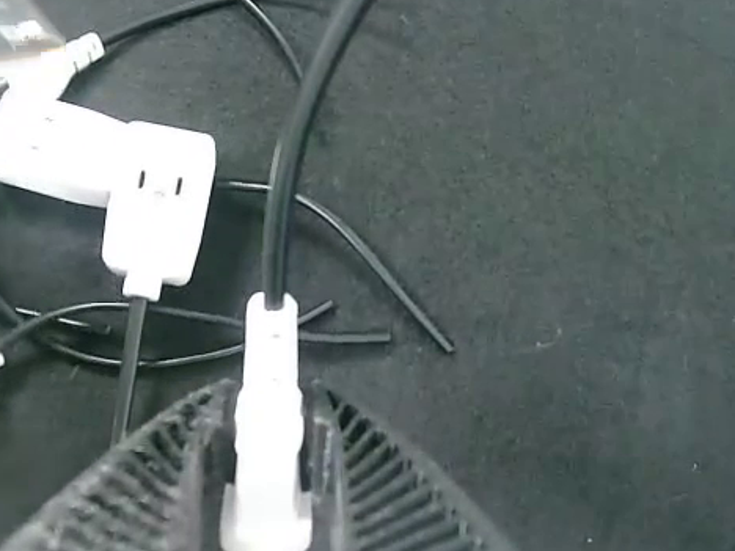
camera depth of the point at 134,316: 21.6 cm
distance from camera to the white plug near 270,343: 12.6 cm
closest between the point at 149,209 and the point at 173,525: the point at 173,525
